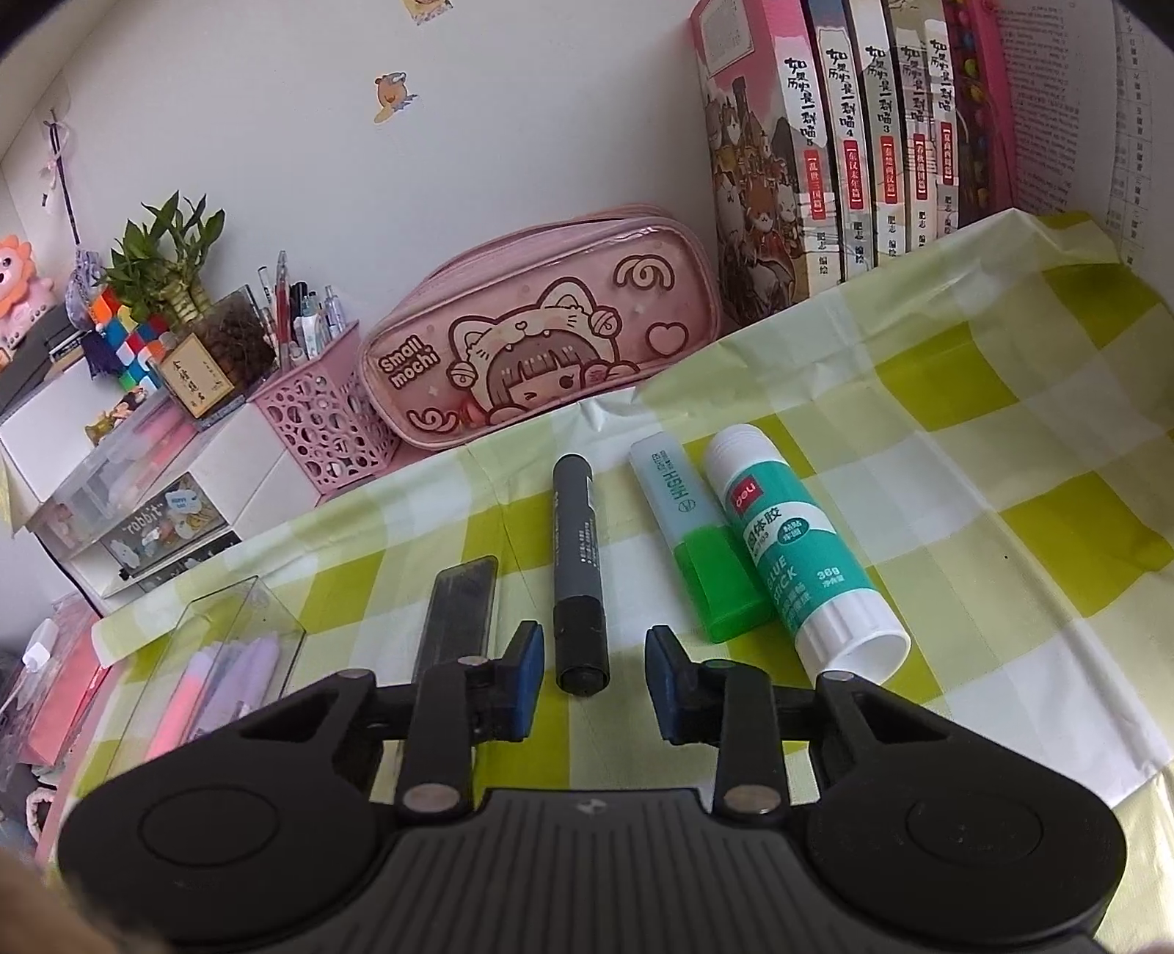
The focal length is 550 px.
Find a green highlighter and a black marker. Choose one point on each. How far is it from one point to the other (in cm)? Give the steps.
Green highlighter: pixel (690, 544), depth ≈ 19.1 cm
Black marker: pixel (577, 566), depth ≈ 20.1 cm
Offset across the image ≈ 4.1 cm
Depth offset = 20.1 - 19.1 = 1.0 cm
Distance = √(offset across the image² + depth offset²) = √(4.1² + 1.0²) = 4.2 cm
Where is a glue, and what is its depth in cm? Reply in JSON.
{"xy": [800, 559], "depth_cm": 14.8}
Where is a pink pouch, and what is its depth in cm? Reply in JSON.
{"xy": [542, 352], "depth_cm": 31.2}
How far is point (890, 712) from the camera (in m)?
0.072
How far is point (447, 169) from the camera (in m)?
0.320
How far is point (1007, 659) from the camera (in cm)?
12.0
